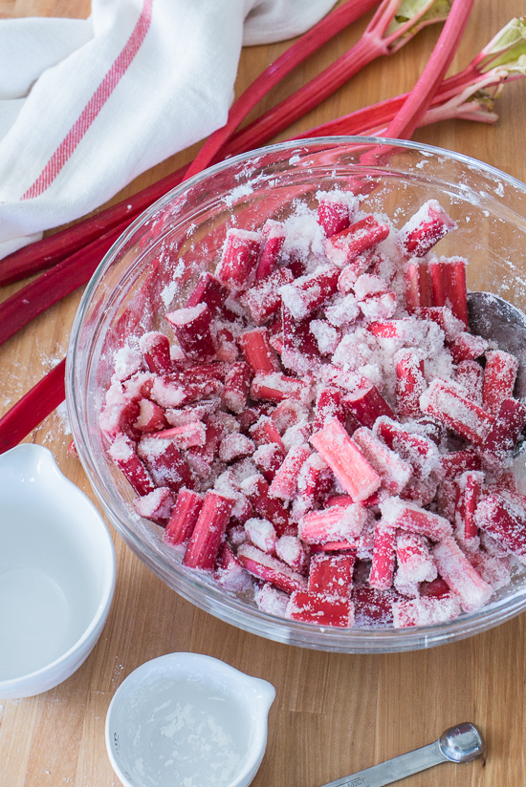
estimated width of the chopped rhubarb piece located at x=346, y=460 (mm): 16
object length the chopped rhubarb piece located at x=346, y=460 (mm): 38
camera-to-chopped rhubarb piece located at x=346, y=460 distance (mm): 507
